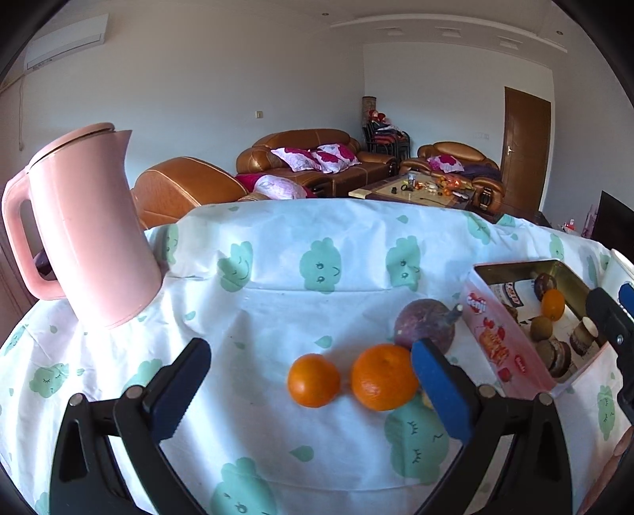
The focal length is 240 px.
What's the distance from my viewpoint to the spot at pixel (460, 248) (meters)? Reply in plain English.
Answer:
Maybe 0.24 meters.
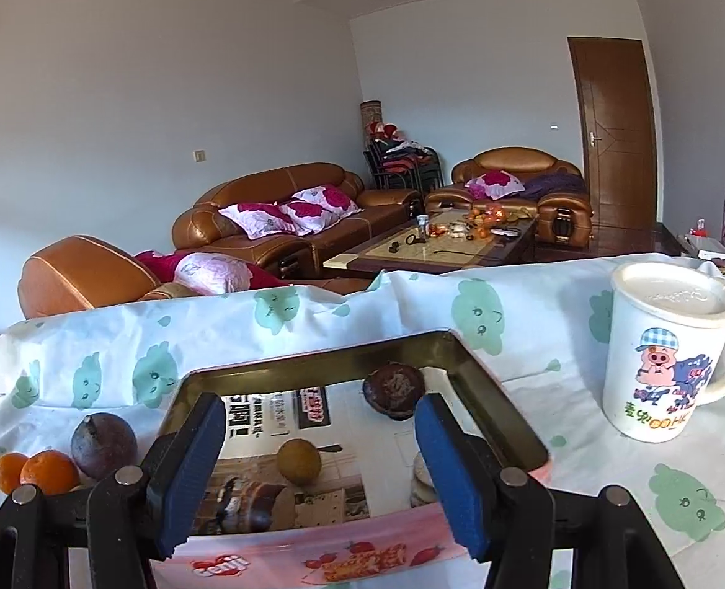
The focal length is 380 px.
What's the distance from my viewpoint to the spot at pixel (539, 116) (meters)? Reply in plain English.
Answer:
Maybe 3.47 meters.
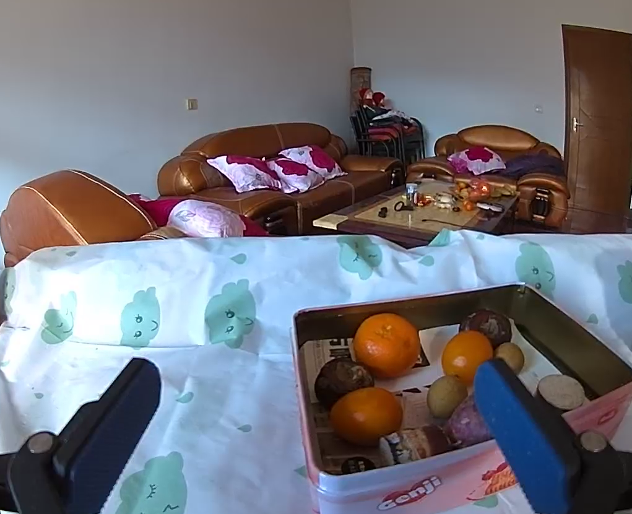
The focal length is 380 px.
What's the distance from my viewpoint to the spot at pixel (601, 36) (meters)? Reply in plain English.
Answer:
Maybe 2.69 meters.
